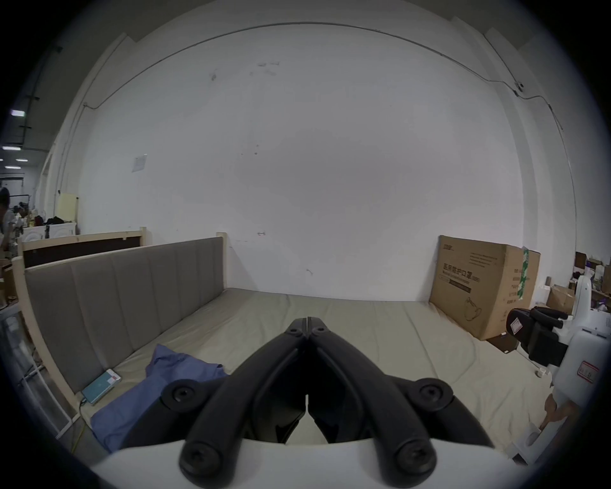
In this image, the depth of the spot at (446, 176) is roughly 102 centimetres.
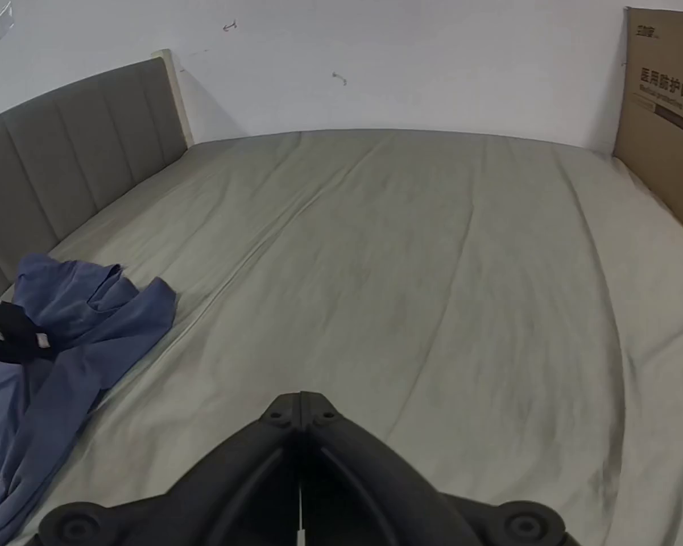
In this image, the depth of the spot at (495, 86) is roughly 78 centimetres.
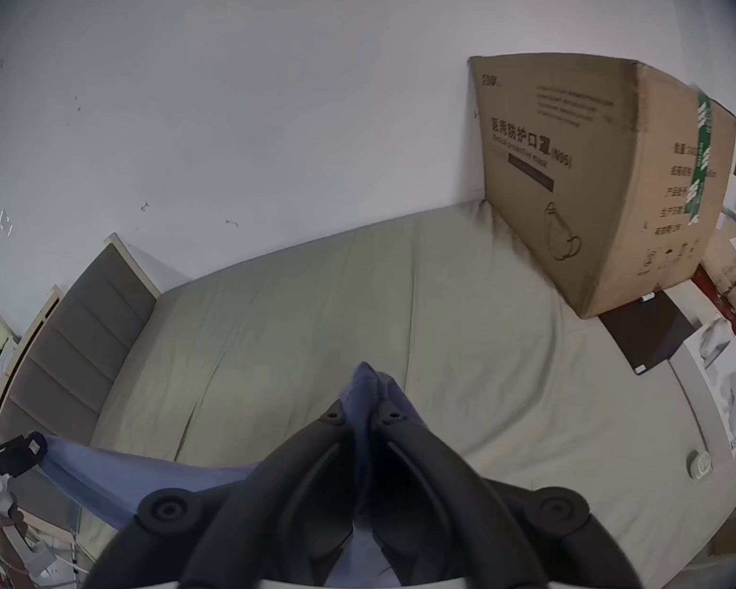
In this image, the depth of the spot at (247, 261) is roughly 101 centimetres.
